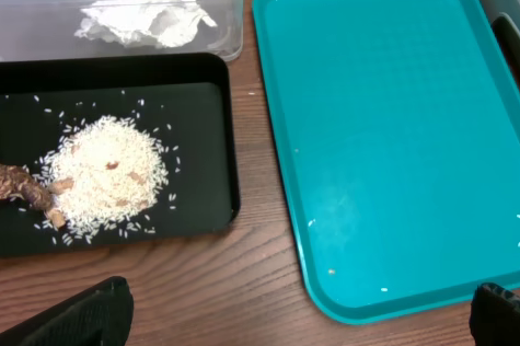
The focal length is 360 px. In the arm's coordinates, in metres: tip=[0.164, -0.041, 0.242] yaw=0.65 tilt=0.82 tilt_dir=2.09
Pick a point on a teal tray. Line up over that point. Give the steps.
Teal tray: at (429, 207)
Going straight down, the gripper lands at: (265, 301)
Gap right in the picture ≈ 0.170 m
Gap up in the picture ≈ 0.095 m
Picture right, in the arm's axes = (cos(yaw), sin(yaw)) = (cos(0.65), sin(0.65)) = (0.796, 0.605)
Picture up, in the arm's axes = (-sin(yaw), cos(yaw)) = (-0.605, 0.796)
Move = gap right × picture right + gap up × picture up = 0.170 × (0.796, 0.605) + 0.095 × (-0.605, 0.796) = (0.078, 0.178) m
Goal = tip + move = (0.164, -0.041) + (0.078, 0.178) = (0.242, 0.137) m
Length of the move = √(0.078² + 0.178²) = 0.194 m
Lined up already (within 0.02 m)? 0.194 ≥ 0.02, so no
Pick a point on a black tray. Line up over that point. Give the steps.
Black tray: at (13, 131)
Going straight down, the gripper lands at: (265, 301)
Gap right in the picture ≈ -0.255 m
Gap up in the picture ≈ 0.155 m
Picture right, in the arm's axes = (cos(yaw), sin(yaw)) = (cos(0.65), sin(0.65)) = (0.796, 0.605)
Picture up, in the arm's axes = (-sin(yaw), cos(yaw)) = (-0.605, 0.796)
Move = gap right × picture right + gap up × picture up = -0.255 × (0.796, 0.605) + 0.155 × (-0.605, 0.796) = (-0.297, -0.031) m
Goal = tip + move = (0.164, -0.041) + (-0.297, -0.031) = (-0.133, -0.072) m
Length of the move = √((-0.297)² + (-0.031)²) = 0.299 m
Lined up already (within 0.02 m)? 0.299 ≥ 0.02, so no
